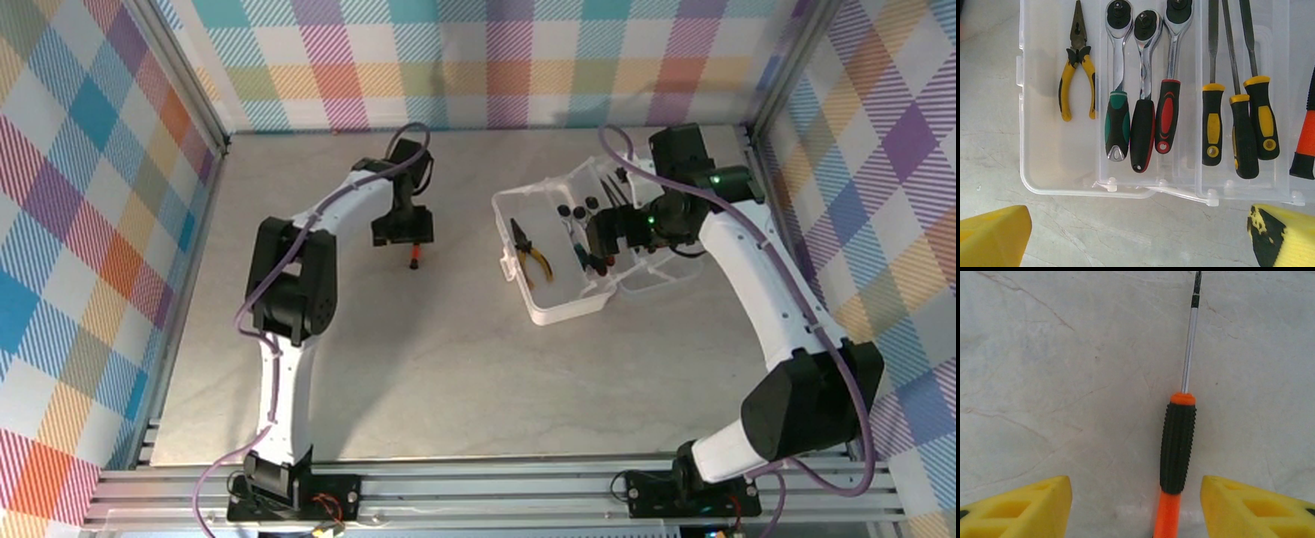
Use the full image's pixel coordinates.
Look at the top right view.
With respect to the gripper tips, the lateral displacement of the orange-and-black handle @ (1306, 140) is 121 mm to the right.
The camera sees the translucent case @ (1044, 150) at a depth of 291 mm.
Moving straight along its axis, the tool tip reaches the level of the orange-and-black handle @ (1306, 140) after 69 mm.
The left/right gap between the gripper fingers and the translucent case @ (1044, 150) measures 124 mm to the left.
